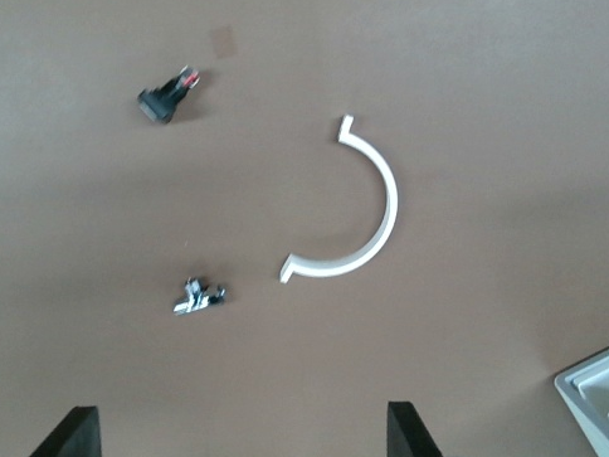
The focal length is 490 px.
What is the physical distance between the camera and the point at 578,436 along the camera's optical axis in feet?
2.085

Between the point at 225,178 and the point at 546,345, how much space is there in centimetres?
43.0

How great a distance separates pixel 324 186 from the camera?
541 millimetres

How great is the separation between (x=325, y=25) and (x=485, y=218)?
0.271 m

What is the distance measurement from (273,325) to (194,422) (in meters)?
0.175

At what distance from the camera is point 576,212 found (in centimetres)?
55.3

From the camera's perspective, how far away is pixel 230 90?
1.676 ft

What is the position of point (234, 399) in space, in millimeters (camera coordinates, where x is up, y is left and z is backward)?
(-218, 89, -614)

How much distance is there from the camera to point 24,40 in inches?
19.41

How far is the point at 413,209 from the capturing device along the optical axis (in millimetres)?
549

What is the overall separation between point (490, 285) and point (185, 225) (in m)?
0.358

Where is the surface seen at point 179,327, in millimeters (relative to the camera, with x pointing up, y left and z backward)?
(-121, 153, -585)

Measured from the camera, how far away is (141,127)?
520 mm

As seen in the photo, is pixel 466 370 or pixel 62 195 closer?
pixel 62 195

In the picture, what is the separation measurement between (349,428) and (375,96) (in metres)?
0.411

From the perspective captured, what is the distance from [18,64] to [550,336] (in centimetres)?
67.6

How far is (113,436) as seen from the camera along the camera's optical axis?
2.056 ft

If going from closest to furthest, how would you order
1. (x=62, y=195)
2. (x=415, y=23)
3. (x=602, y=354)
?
(x=415, y=23)
(x=62, y=195)
(x=602, y=354)

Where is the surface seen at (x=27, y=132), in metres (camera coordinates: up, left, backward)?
(0.105, 0.306, -0.518)

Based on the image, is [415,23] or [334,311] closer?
[415,23]

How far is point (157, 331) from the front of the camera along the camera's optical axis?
0.586 meters

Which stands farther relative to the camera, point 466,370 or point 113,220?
point 466,370

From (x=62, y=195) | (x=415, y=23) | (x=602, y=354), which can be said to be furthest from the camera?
(x=602, y=354)
